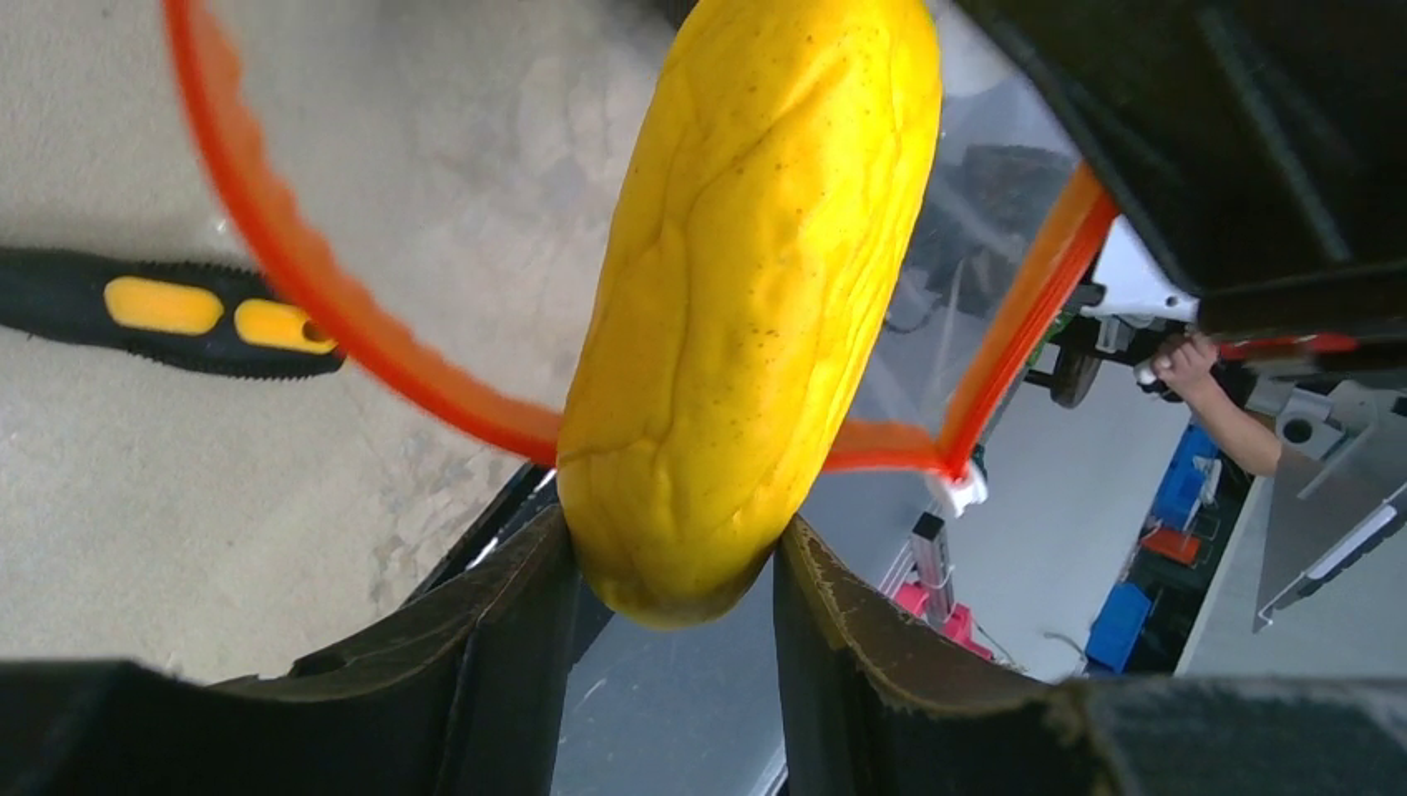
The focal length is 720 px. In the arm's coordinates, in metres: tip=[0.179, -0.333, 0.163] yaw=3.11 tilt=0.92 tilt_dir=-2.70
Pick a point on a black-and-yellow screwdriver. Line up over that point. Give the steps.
Black-and-yellow screwdriver: at (193, 315)
Where the gripper would land: (336, 337)
Error right in the picture ~ -0.044 m
Error up in the picture ~ 0.027 m
Picture right, in the arm's axes = (cos(yaw), sin(yaw)) = (cos(3.11), sin(3.11)) = (-1.000, 0.032)
Picture up, in the arm's axes = (-sin(yaw), cos(yaw)) = (-0.032, -1.000)
Move = error right * picture right + error up * picture up = -0.044 * (-1.000, 0.032) + 0.027 * (-0.032, -1.000) = (0.043, -0.028) m
Goal = tip + move = (0.179, -0.333) + (0.043, -0.028) = (0.222, -0.361) m
Length of the move = sqrt(0.043**2 + (-0.028)**2) = 0.051 m
Lined up before moving (within 0.02 m)? 0.051 >= 0.02, so no
